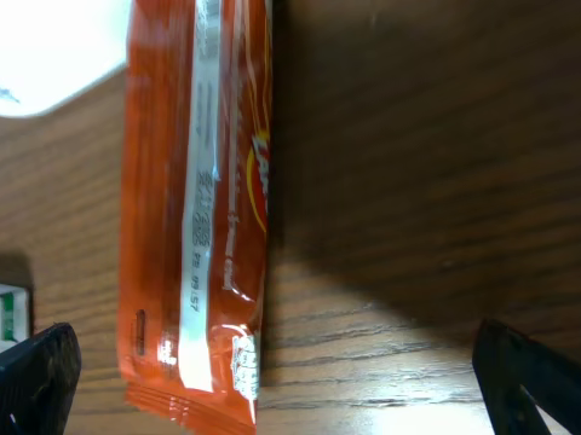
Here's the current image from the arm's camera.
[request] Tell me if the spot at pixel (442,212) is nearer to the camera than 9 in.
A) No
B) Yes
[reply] B)
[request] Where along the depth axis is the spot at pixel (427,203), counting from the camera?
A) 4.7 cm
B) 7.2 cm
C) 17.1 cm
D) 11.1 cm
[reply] D)
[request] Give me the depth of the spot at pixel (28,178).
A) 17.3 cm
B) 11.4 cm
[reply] A)
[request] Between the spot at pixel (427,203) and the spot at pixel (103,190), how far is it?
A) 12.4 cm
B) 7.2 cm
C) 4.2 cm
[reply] A)
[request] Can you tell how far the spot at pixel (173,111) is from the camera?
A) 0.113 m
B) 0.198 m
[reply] A)
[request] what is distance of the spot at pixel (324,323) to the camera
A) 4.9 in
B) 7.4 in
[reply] A)
